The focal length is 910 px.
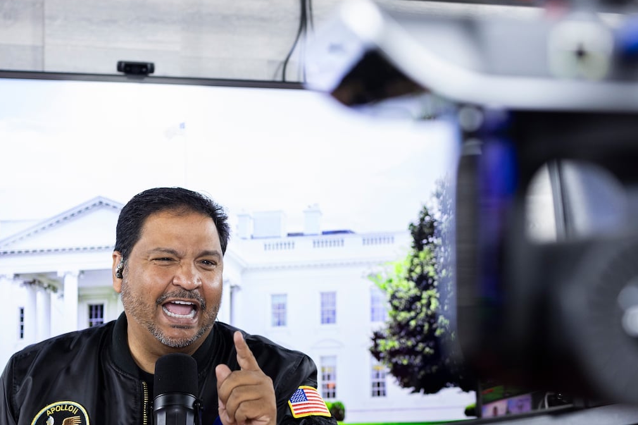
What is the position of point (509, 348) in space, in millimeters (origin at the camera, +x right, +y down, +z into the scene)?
(129, 92, 612)

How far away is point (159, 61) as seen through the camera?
11.7 feet

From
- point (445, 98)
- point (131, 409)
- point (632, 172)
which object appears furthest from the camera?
point (131, 409)

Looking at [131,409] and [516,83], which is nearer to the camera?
[516,83]

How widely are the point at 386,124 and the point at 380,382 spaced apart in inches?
129

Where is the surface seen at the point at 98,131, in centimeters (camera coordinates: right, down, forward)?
(-85, -31, 351)

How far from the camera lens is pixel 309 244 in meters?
3.74

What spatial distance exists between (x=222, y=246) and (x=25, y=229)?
136 centimetres

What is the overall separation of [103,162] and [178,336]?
1563 mm

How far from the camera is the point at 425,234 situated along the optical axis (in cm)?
377

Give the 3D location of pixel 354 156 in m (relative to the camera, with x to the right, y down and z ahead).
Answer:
(0.15, -0.23, 3.75)

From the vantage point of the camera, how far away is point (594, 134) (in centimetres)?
57

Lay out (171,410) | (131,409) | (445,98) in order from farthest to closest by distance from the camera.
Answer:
1. (131,409)
2. (171,410)
3. (445,98)

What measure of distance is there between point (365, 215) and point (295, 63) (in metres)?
0.70

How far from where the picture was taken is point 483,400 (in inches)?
152

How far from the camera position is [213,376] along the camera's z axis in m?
2.16

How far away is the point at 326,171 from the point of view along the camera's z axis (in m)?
3.73

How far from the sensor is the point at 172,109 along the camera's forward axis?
3.59 meters

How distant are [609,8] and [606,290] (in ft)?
0.59

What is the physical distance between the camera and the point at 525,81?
1.59 feet

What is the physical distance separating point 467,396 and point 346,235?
2.88 ft

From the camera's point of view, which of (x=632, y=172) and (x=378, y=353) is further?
(x=378, y=353)
